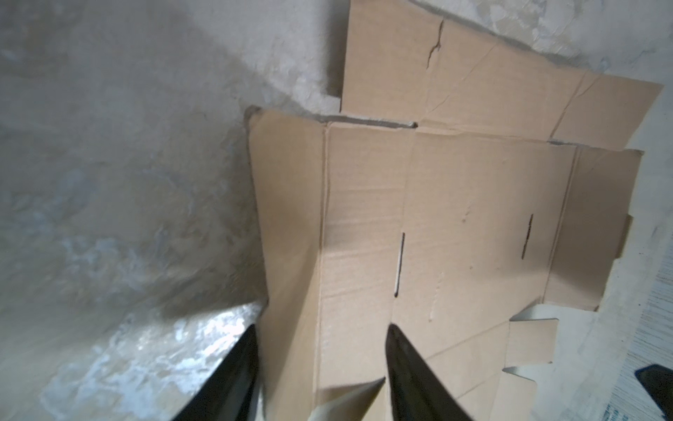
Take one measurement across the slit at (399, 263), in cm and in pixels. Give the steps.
Real span: about 4.0 cm
Endpoints: (395, 297), (403, 232)
Span in the image = sqrt((403 - 395)^2 + (297 - 232)^2) = 65 px
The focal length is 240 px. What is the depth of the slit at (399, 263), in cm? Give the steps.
Depth = focal length * real span / span in the image = 240 * 4.0 / 65 = 14.8 cm
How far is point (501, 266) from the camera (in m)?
0.20
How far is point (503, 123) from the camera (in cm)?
15.6
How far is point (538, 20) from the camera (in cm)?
15.8
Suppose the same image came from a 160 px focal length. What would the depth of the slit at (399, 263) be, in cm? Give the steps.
Depth = focal length * real span / span in the image = 160 * 4.0 / 65 = 9.8 cm
